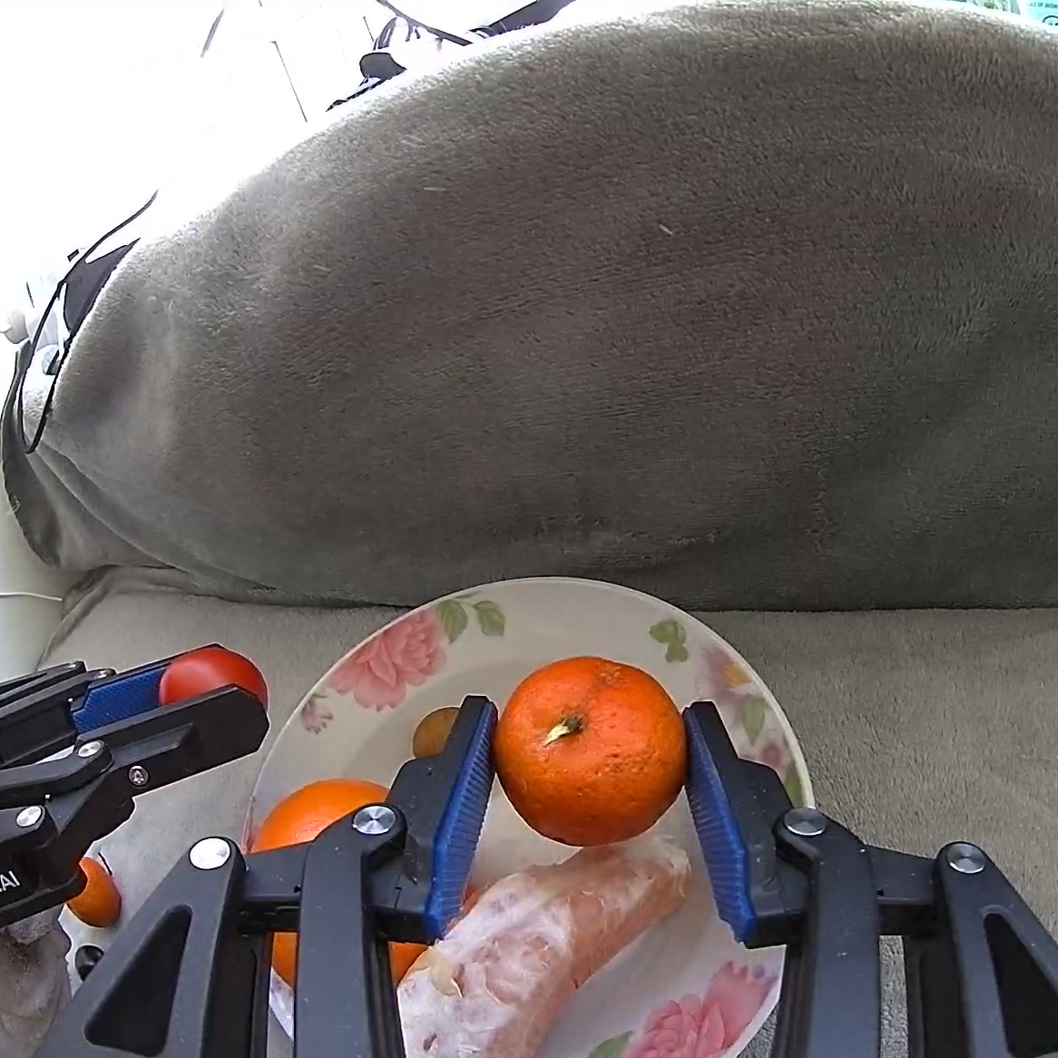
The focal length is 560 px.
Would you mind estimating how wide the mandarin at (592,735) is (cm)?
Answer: Roughly 3.8 centimetres.
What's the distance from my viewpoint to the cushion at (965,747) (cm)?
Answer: About 13.9 centimetres from the camera.
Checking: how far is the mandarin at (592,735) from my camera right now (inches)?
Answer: It's roughly 4.0 inches from the lens.
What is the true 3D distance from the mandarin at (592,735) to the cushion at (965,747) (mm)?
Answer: Just about 126 millimetres.
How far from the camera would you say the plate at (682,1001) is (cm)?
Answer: That's 10.3 centimetres.
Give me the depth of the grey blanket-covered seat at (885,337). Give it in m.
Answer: Roughly 0.108 metres from the viewpoint.
